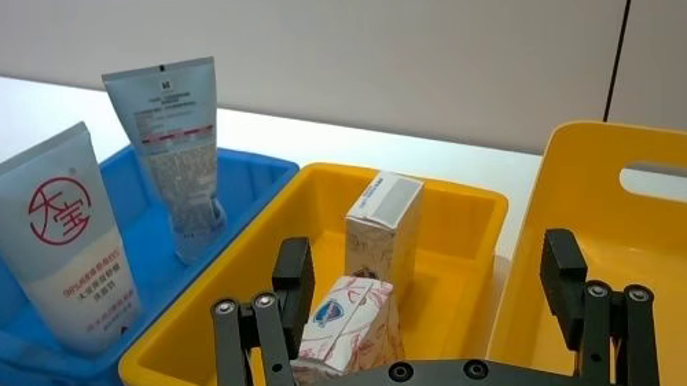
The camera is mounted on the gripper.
width of the red round logo near (61, 203) in scene ... 32 millimetres
the red round logo near (61, 203) observed depth ... 291 millimetres
